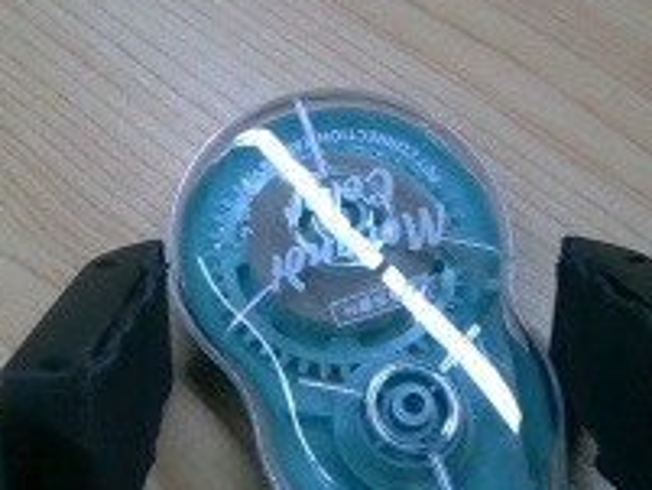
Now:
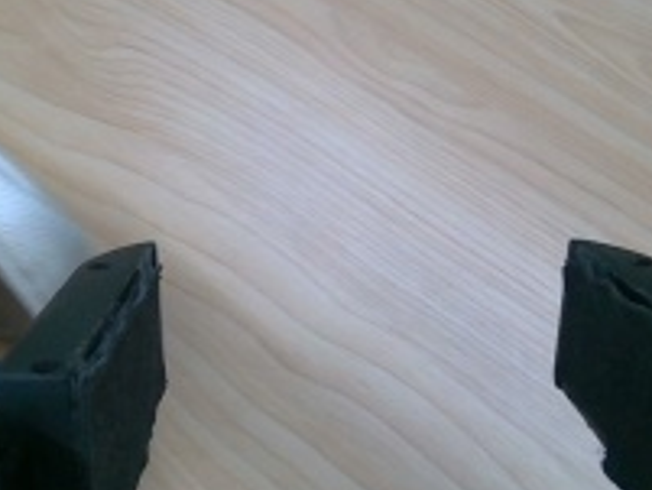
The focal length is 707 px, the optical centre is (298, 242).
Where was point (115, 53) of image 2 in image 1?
out of view
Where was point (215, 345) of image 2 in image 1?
out of view
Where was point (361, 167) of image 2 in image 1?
out of view
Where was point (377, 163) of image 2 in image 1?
out of view
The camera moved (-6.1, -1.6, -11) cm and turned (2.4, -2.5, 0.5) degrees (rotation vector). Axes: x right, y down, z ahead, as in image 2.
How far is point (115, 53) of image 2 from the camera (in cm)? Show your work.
Same point in image 1: out of view, so can't triangulate
Estimated depth ≈ 29.0 cm
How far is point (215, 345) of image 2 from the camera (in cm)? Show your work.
Same point in image 1: out of view, so can't triangulate
Estimated depth ≈ 22.6 cm
